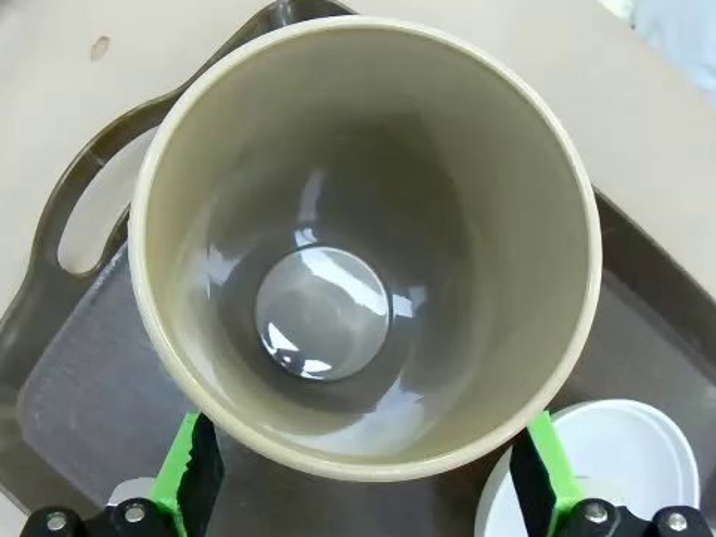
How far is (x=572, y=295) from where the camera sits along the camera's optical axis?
0.101 metres

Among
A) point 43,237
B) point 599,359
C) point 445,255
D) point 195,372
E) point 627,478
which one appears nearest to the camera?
point 195,372

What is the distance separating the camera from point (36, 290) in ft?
0.710

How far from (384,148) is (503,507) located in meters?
0.146

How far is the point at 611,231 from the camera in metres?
0.260

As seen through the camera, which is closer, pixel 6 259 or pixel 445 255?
pixel 445 255

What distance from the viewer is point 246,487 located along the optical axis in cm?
23.1

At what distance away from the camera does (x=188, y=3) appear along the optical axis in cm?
27.2

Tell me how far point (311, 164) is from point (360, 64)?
0.038 m

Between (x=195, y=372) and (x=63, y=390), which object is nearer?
(x=195, y=372)

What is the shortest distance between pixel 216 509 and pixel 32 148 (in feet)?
0.682

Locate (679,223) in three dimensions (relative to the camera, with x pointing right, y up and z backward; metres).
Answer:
(0.195, 0.027, -0.289)

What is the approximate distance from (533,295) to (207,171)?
0.077 m

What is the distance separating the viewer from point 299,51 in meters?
0.102

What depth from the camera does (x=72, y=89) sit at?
0.256 metres

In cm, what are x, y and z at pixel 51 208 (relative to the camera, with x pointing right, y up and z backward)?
(-13.3, 2.6, -20.9)

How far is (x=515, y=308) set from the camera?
0.403ft

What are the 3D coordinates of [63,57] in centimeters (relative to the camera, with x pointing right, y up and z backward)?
(-16.6, 12.0, -25.8)

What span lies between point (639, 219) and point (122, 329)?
283mm

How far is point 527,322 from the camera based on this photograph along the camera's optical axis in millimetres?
116

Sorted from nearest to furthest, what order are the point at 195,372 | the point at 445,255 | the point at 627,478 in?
the point at 195,372 → the point at 445,255 → the point at 627,478

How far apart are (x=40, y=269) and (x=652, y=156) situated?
1.113 feet

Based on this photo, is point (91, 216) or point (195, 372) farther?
point (91, 216)
